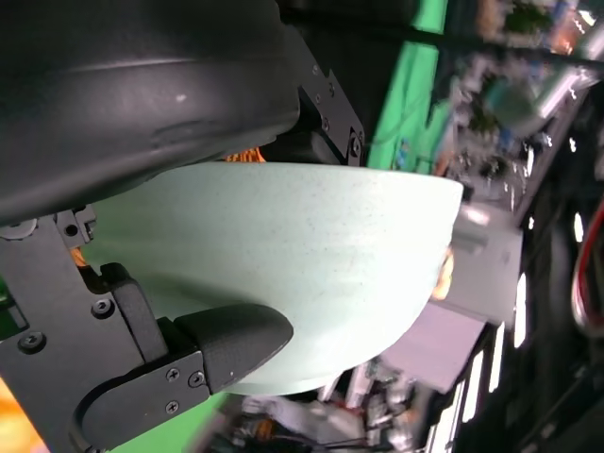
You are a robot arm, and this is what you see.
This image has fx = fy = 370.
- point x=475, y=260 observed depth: 1.46 m.
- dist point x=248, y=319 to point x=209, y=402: 0.60 m.
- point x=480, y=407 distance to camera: 4.54 m.
